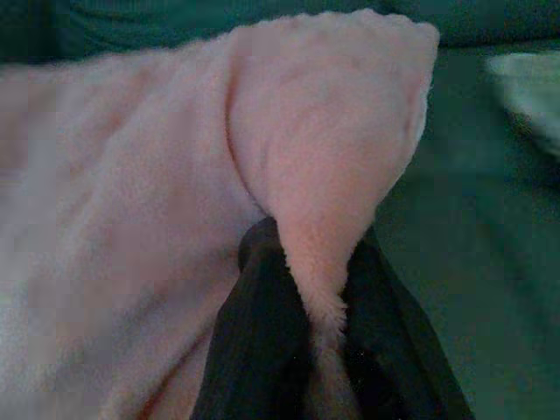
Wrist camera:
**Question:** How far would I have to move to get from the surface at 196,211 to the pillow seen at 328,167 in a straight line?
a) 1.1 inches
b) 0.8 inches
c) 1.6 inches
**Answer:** c) 1.6 inches

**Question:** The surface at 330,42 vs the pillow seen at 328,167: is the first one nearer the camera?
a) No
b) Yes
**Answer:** a) No

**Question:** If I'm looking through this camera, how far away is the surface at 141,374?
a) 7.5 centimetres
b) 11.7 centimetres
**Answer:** a) 7.5 centimetres

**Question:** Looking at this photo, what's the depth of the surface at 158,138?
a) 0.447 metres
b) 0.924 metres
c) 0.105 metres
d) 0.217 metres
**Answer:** c) 0.105 metres

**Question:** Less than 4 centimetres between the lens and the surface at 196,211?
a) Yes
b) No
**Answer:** b) No

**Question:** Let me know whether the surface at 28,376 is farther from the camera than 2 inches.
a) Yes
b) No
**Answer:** a) Yes

